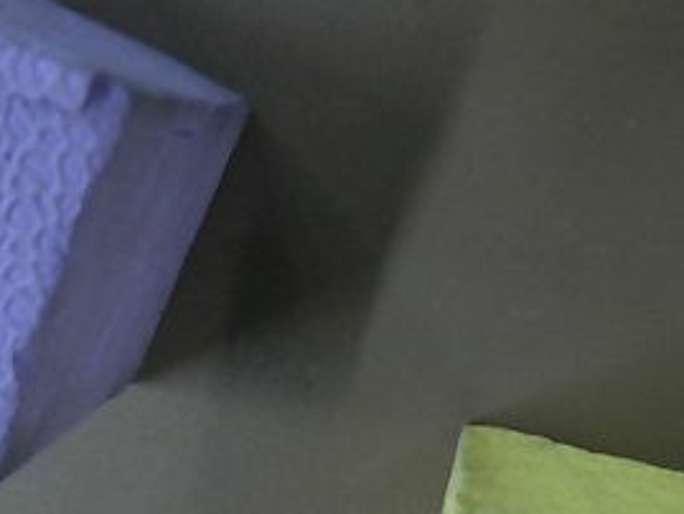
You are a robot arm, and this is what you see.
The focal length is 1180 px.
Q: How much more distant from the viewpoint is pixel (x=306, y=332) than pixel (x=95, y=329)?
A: 3.6 cm
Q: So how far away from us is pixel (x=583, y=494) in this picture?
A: 18.9 cm
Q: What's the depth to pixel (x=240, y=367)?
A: 22.5 cm
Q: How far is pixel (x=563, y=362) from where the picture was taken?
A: 21.5 cm
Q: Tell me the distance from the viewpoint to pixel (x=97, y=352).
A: 19.2 cm
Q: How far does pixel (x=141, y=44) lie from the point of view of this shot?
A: 21.9 cm
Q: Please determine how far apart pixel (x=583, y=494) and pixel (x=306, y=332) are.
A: 6.2 cm
